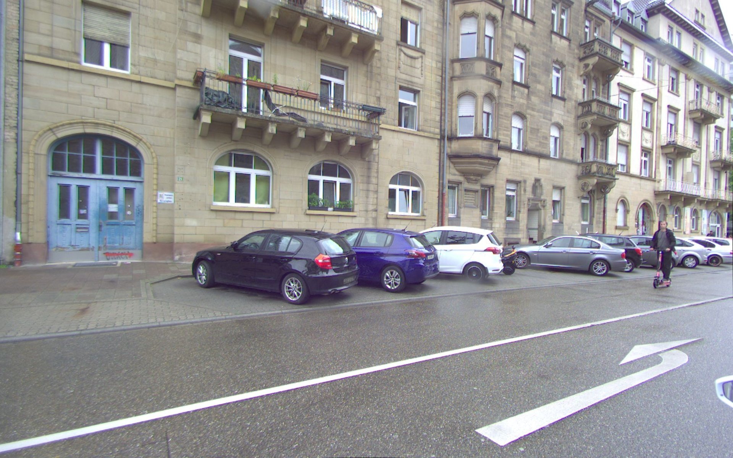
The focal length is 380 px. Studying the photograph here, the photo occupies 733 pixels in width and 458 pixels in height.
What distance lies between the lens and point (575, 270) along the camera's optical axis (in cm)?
1427

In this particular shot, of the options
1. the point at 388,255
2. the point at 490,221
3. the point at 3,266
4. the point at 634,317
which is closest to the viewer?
the point at 634,317

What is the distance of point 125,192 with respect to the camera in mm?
11671

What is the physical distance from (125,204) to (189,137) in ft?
9.17

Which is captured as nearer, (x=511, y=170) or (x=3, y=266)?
(x=3, y=266)

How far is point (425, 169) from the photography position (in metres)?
17.5

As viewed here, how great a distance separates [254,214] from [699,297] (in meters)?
12.8

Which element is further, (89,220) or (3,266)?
(89,220)

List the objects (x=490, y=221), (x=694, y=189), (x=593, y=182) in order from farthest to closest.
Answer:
(x=694, y=189) > (x=593, y=182) > (x=490, y=221)

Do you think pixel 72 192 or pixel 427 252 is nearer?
pixel 427 252

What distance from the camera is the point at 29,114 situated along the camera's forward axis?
10231 millimetres

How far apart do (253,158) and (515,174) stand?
14.4 m

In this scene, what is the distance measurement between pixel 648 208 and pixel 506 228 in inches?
669

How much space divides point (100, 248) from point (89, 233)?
51cm

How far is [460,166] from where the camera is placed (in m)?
18.4

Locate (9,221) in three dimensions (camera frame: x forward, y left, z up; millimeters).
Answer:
(10062, 9636, 250)

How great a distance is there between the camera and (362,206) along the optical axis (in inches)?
603

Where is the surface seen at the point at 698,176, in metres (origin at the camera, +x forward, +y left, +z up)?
(34.79, -30.45, 4.88)

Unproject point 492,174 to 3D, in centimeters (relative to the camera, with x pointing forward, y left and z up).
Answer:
(2003, -657, 295)

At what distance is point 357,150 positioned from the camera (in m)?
15.1

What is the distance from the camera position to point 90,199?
1118cm

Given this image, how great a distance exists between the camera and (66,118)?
10.6 metres

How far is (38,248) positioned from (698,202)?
46577 millimetres
